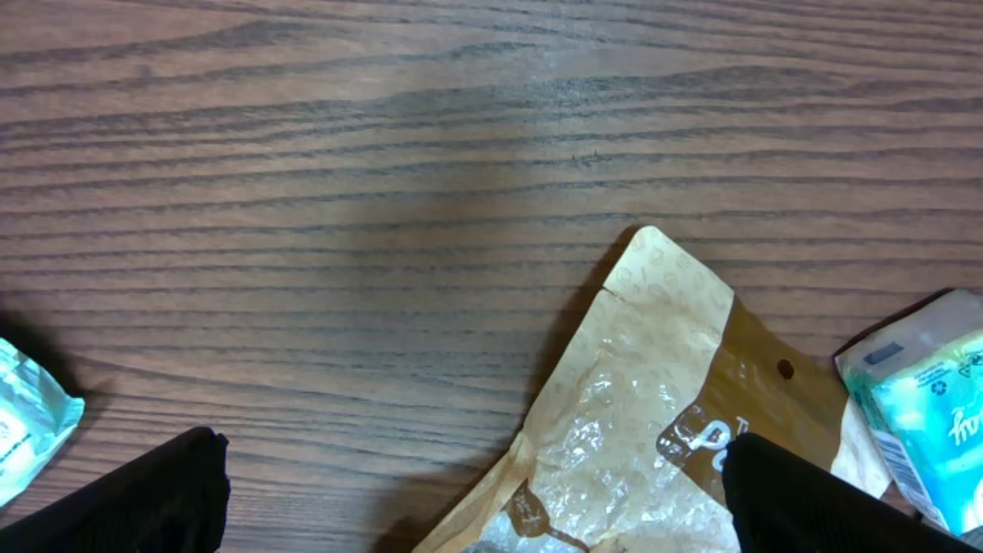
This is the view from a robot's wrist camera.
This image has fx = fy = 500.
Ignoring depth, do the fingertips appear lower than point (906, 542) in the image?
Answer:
no
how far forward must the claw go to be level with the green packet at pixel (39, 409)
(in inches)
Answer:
about 2.6 inches
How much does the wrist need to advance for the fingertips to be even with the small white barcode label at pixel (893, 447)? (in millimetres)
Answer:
about 66 millimetres
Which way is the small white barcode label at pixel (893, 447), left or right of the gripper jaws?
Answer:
right
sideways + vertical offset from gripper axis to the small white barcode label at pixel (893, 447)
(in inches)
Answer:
right: 5.8 inches and down: 2.4 inches
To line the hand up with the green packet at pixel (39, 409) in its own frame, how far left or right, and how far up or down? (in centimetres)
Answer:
left: 15.9 centimetres and down: 4.5 centimetres
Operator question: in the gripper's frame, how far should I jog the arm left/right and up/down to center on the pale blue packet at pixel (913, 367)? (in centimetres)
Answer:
right: 14.1 centimetres and down: 2.5 centimetres
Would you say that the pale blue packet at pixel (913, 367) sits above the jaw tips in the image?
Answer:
yes
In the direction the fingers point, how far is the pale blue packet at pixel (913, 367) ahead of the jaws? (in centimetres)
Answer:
about 6.6 centimetres
